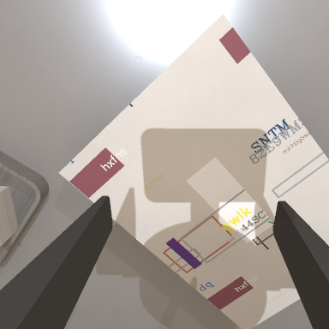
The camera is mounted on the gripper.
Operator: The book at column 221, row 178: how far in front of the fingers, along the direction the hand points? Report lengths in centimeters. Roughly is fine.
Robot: ~5 cm
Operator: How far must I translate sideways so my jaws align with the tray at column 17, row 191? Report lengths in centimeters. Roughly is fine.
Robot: 12 cm left
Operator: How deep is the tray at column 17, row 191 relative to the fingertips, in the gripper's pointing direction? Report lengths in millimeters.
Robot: ~60 mm
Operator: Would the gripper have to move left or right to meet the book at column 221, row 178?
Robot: right
